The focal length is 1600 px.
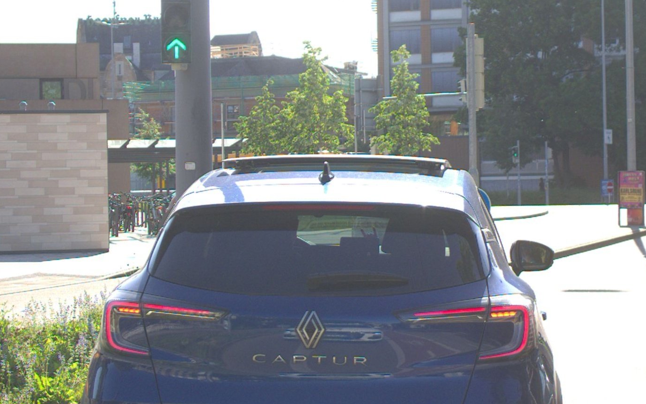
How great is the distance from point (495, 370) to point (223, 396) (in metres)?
0.92

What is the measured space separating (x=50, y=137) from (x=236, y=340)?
27465 mm

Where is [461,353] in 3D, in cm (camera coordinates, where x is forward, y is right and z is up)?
(539, 47, -50)

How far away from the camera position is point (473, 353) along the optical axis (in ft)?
17.7

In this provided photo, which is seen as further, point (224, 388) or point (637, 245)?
point (637, 245)

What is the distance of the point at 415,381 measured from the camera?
5.33 metres

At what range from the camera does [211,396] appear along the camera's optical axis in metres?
5.43

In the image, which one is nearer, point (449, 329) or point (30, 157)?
point (449, 329)

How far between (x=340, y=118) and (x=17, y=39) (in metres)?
22.6

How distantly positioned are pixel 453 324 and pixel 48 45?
65.8 meters

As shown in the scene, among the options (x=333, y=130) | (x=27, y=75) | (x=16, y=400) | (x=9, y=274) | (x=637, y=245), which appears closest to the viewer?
(x=16, y=400)

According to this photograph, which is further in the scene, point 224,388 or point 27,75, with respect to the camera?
point 27,75

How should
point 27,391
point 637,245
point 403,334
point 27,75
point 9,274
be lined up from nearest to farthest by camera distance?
point 403,334
point 27,391
point 9,274
point 637,245
point 27,75

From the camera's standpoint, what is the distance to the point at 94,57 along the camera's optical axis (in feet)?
230

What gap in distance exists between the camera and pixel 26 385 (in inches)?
393

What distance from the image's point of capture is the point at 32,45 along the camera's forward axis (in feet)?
228

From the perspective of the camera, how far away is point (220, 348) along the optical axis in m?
5.31

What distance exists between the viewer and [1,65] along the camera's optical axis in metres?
69.2

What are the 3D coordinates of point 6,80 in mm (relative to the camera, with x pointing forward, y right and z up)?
(69275, -13687, 5236)

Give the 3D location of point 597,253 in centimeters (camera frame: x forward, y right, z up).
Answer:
(2810, 479, -90)

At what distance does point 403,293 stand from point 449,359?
269 mm

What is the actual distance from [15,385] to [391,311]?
5052mm

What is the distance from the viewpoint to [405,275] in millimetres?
5453
